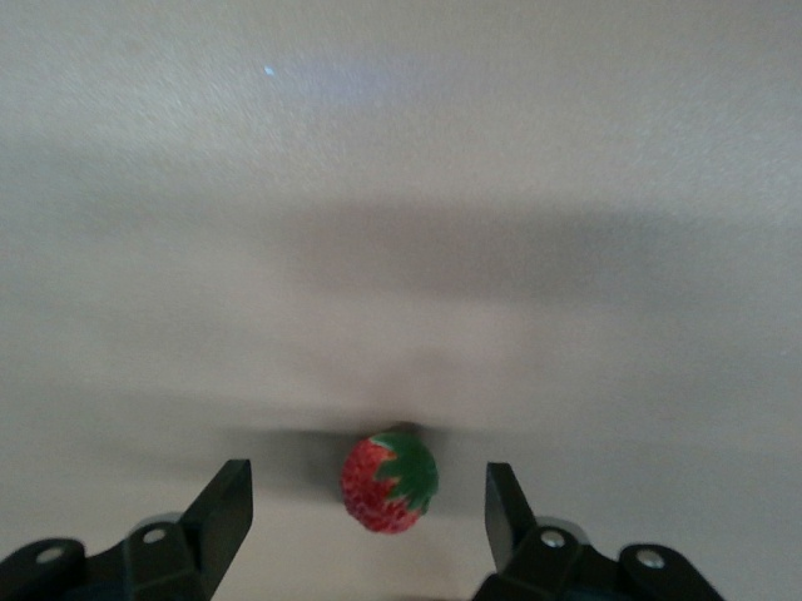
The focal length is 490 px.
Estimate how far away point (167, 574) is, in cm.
9.7
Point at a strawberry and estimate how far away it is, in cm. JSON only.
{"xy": [389, 482], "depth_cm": 14.9}
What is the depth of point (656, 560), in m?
0.098
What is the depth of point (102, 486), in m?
0.181
